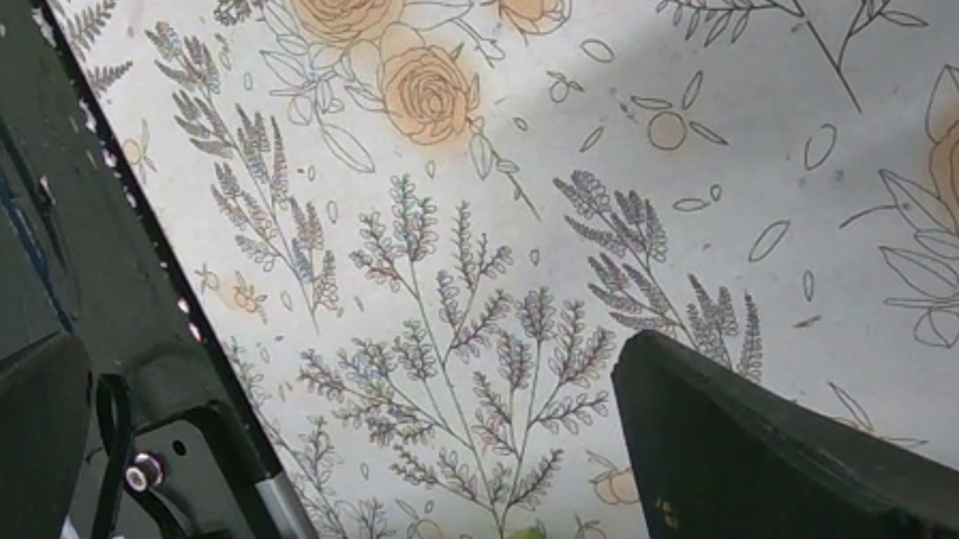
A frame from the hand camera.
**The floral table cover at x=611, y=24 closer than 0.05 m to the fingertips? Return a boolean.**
false

